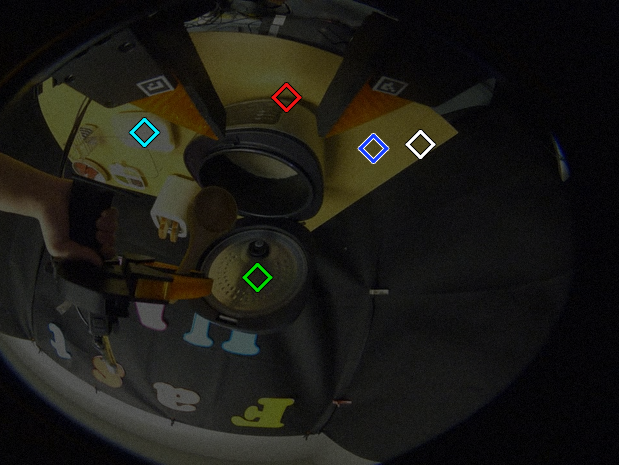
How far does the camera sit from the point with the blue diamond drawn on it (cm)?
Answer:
37.2 centimeters
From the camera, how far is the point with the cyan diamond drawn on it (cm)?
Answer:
30.9 centimeters
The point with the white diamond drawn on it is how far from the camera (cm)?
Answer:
33.2 centimeters
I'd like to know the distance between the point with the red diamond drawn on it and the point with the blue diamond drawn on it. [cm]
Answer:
20.1 centimeters
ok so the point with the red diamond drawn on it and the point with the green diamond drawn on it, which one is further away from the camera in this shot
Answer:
The point with the green diamond drawn on it
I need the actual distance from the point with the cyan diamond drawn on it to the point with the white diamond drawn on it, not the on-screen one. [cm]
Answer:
60.4 centimeters
